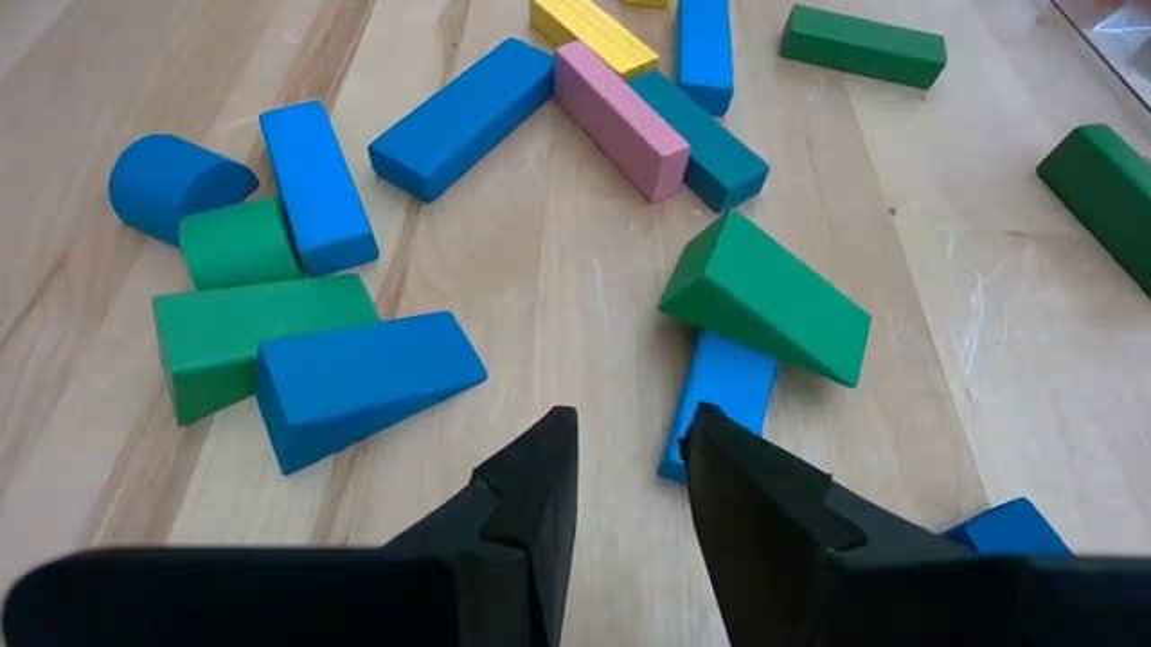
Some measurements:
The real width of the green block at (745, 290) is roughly 3.1 cm.
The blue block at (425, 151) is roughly 3.1 cm across.
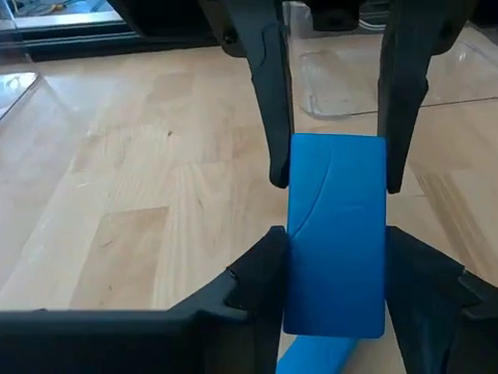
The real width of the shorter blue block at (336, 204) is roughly 2.7 cm.
